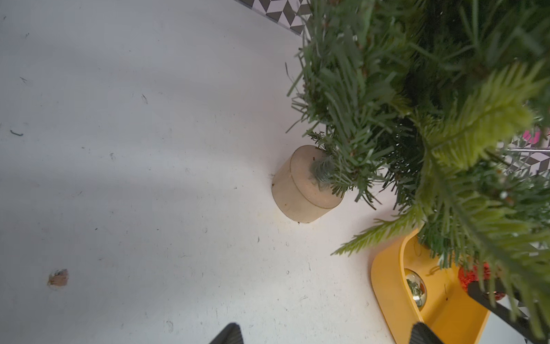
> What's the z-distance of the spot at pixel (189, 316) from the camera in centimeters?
20.2 cm
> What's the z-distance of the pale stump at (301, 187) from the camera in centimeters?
25.5 cm
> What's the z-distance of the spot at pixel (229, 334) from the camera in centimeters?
8.1 cm
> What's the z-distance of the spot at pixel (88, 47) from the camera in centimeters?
27.8 cm
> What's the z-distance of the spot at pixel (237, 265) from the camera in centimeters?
23.8 cm
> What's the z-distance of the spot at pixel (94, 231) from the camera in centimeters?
20.5 cm
